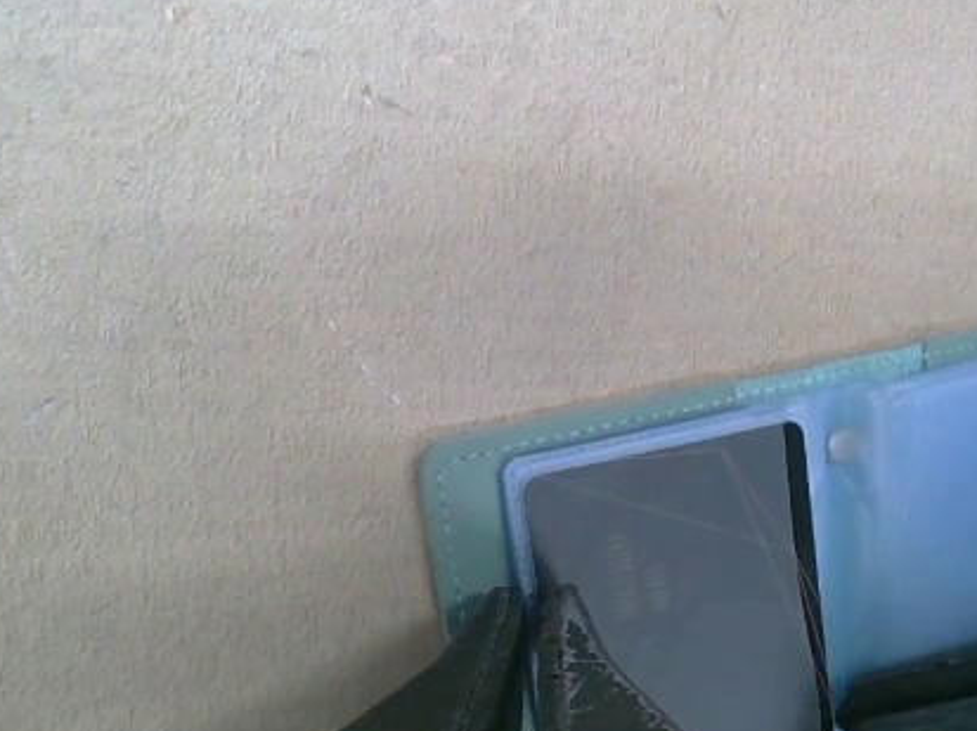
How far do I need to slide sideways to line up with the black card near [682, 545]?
2.6 cm right to line up with the black card near [682, 545].

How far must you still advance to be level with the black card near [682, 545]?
Roughly 1.6 cm ahead of the tips.

